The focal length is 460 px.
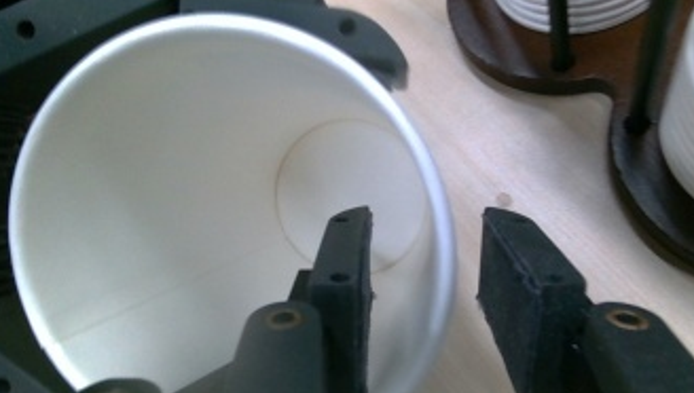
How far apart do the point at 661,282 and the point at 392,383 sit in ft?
0.386

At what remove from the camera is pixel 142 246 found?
0.107 m

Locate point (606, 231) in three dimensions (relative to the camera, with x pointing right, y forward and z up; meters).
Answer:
(0.092, 0.154, -0.012)

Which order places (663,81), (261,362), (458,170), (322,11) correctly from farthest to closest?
(458,170) → (663,81) → (322,11) → (261,362)

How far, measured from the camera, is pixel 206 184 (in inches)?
4.76

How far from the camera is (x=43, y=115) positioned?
3.20 inches

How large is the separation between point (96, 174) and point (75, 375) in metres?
0.038

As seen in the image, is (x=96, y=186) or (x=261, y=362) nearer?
(x=261, y=362)

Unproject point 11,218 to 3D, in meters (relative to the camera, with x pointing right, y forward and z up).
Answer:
(-0.058, 0.084, -0.004)

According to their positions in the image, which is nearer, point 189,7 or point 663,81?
point 189,7

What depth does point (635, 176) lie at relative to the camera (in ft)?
0.480

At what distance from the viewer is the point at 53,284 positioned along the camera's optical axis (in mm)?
90

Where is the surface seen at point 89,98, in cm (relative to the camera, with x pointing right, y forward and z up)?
(-4.4, 8.4, 1.7)

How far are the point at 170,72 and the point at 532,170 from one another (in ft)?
0.445

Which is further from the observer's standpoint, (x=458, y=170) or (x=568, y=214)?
(x=458, y=170)

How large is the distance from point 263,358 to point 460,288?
0.124 m

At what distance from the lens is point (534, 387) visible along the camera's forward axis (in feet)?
0.237

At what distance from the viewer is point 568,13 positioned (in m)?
0.149

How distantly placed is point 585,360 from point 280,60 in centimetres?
7.1

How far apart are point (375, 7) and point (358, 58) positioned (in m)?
0.178

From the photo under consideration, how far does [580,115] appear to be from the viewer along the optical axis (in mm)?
173

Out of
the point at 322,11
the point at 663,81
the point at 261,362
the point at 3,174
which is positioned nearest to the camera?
the point at 261,362

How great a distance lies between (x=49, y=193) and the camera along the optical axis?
0.290ft
